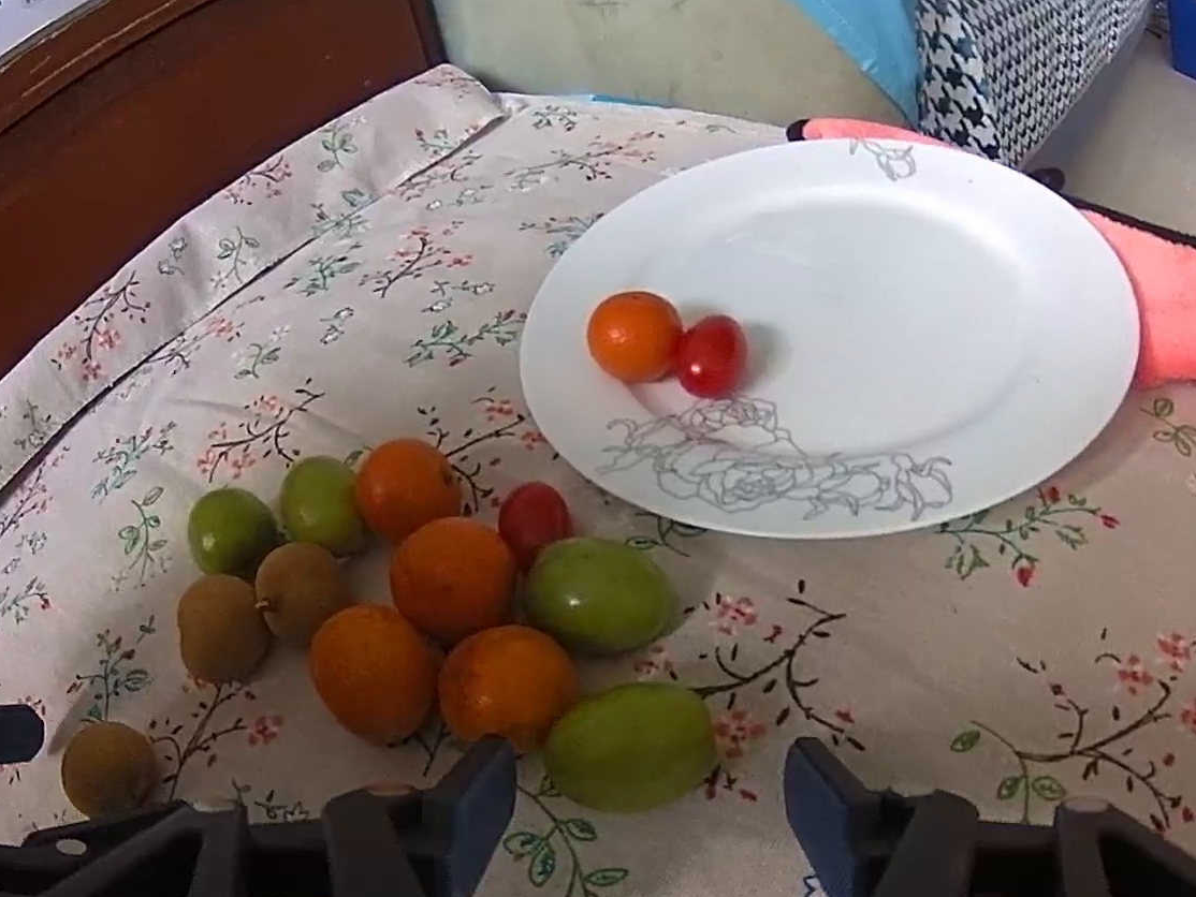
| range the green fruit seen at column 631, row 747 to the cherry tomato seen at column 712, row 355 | 4.9 in |
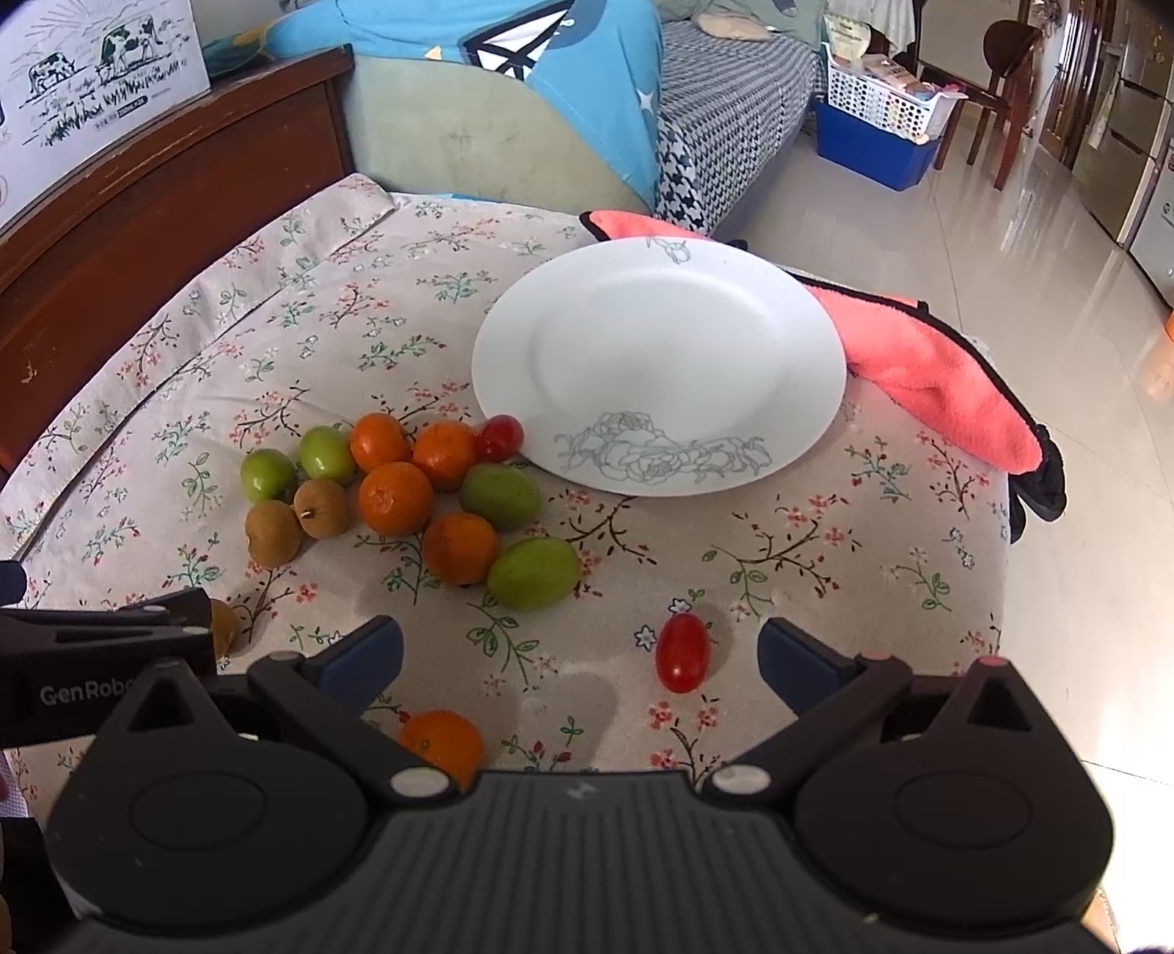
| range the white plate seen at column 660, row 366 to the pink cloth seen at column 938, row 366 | 6.6 in |
